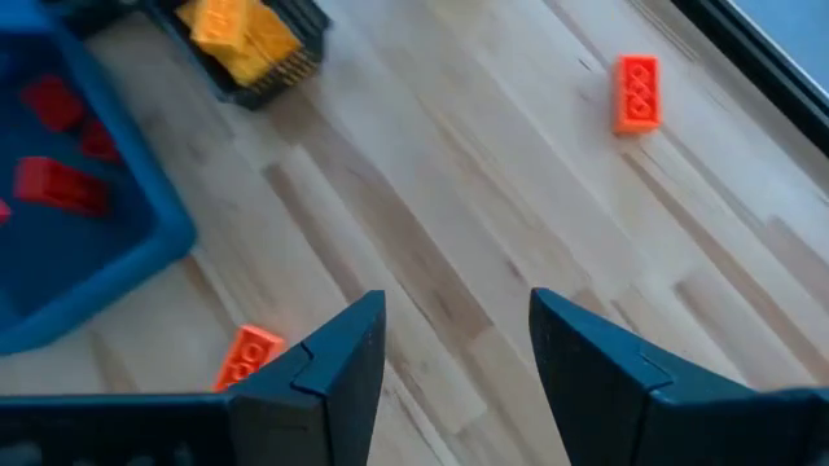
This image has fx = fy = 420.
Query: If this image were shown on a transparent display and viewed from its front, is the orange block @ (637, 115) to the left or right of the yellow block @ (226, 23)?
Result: right
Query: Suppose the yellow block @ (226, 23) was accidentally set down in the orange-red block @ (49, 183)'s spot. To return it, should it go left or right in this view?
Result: right
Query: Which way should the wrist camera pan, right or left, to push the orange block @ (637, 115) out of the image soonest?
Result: left
